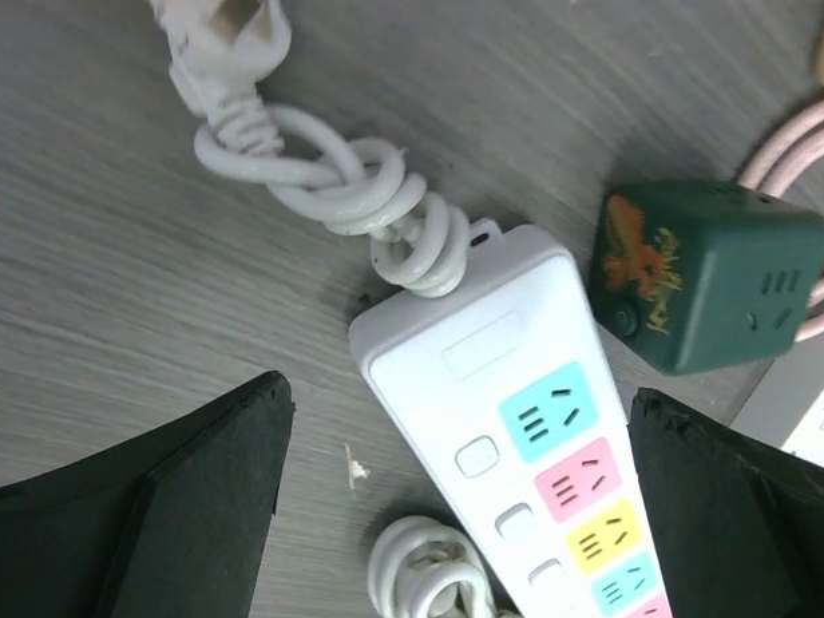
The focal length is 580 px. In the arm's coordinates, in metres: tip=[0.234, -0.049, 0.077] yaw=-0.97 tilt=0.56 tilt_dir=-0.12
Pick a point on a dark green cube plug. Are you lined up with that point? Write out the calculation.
Dark green cube plug: pixel (708, 260)
Going straight down, the gripper lands at: (416, 330)
Offset right in the image: about 0.087 m
Offset up in the image: about 0.021 m
Image right, in the arm's axes = (cos(yaw), sin(yaw)) = (cos(-0.97), sin(-0.97)) = (0.565, -0.825)
Image up, in the arm's axes = (-sin(yaw), cos(yaw)) = (0.825, 0.565)
Move = offset right * image right + offset up * image up = 0.087 * (0.565, -0.825) + 0.021 * (0.825, 0.565) = (0.066, -0.060) m
New position = tip + move = (0.234, -0.049) + (0.066, -0.060) = (0.300, -0.109) m
Distance to move = sqrt(0.066^2 + (-0.060)^2) = 0.089 m
Lined up (within 0.02 m)? 0.089 >= 0.02, so no
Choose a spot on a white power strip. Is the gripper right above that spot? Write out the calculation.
White power strip: pixel (483, 361)
Going straight down, the gripper lands at: (416, 330)
Offset right in the image: about 0.023 m
Offset up in the image: about -0.016 m
Image right, in the arm's axes = (cos(yaw), sin(yaw)) = (cos(-0.97), sin(-0.97)) = (0.565, -0.825)
Image up, in the arm's axes = (-sin(yaw), cos(yaw)) = (0.825, 0.565)
Move = offset right * image right + offset up * image up = 0.023 * (0.565, -0.825) + (-0.016) * (0.825, 0.565) = (0.000, -0.028) m
New position = tip + move = (0.234, -0.049) + (0.000, -0.028) = (0.234, -0.077) m
Distance to move = sqrt(0.000^2 + (-0.028)^2) = 0.028 m
Lined up (within 0.02 m)? 0.028 >= 0.02, so no
